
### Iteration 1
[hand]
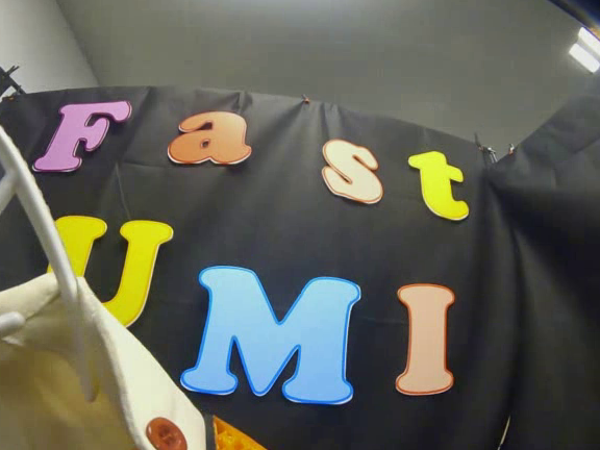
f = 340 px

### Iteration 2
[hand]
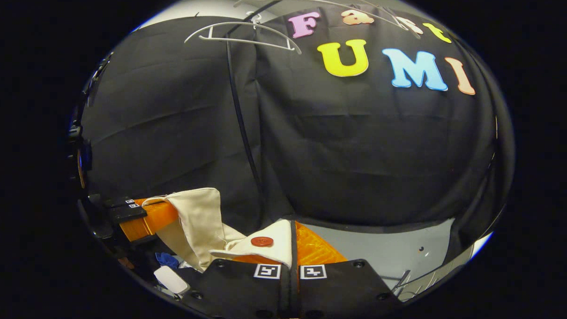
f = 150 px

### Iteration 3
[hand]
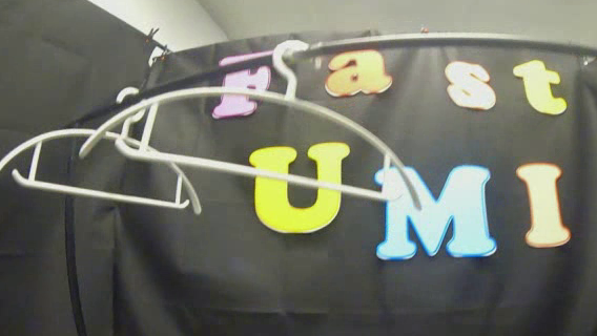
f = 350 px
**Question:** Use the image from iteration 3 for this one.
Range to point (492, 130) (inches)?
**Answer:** approximately 37.5 inches

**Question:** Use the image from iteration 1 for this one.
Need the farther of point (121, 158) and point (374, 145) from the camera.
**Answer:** point (374, 145)

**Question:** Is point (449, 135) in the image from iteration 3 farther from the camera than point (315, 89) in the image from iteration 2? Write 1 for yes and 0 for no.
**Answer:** 1

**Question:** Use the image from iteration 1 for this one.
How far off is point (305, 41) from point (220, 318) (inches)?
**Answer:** approximately 83.8 inches

